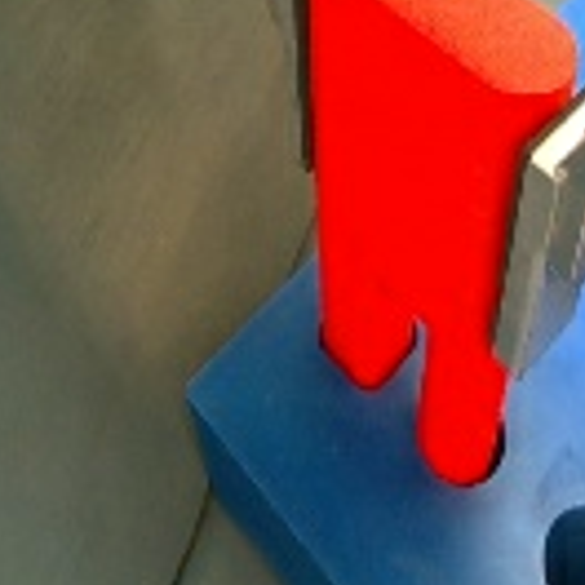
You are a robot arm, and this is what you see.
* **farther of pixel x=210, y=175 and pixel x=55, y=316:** Pixel x=210, y=175.
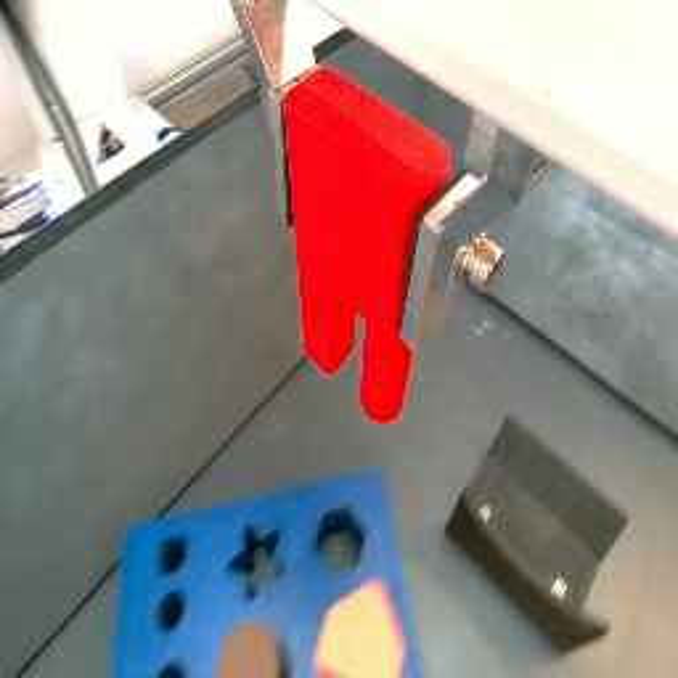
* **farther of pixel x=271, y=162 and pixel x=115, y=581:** Pixel x=271, y=162.
